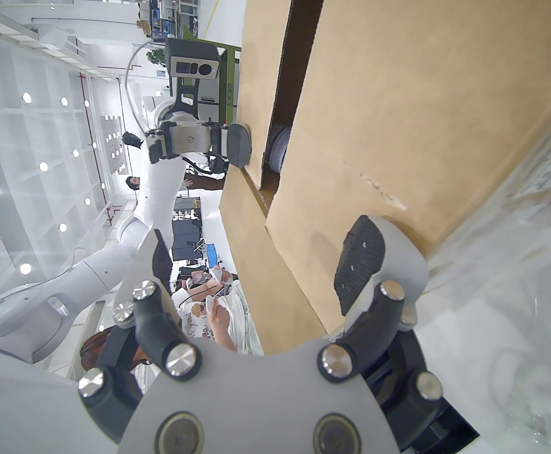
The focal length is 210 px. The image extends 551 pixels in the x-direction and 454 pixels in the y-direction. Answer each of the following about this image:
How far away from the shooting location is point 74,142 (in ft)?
16.832

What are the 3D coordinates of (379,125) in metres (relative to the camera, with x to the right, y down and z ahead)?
(0.055, -0.047, 0.100)

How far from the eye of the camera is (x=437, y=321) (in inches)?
8.94

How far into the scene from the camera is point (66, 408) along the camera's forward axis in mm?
226

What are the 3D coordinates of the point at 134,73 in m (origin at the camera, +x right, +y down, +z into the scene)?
(-3.535, -3.812, 5.075)

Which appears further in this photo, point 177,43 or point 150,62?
point 150,62

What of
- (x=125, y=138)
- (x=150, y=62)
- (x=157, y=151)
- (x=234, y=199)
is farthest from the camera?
(x=150, y=62)

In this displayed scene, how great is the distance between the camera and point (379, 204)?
0.345 ft

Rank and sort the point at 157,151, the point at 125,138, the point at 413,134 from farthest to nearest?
the point at 125,138, the point at 157,151, the point at 413,134

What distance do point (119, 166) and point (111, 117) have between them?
1396 mm

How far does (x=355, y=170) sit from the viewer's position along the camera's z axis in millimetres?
117

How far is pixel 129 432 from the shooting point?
0.043m

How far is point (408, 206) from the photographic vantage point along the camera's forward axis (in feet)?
0.302

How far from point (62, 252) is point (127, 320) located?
23.099 ft

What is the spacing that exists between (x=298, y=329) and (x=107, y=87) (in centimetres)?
785.4

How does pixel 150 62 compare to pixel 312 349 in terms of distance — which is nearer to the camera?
pixel 312 349

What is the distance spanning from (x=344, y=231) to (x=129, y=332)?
12.0 cm

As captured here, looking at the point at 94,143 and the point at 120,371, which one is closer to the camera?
the point at 120,371

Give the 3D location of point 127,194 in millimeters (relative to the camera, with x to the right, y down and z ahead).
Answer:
(-4464, -769, 6295)

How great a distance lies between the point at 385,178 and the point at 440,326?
0.237 metres

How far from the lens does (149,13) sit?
13.404ft

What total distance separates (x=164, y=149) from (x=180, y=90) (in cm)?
11.7

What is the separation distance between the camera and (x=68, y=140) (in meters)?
4.945
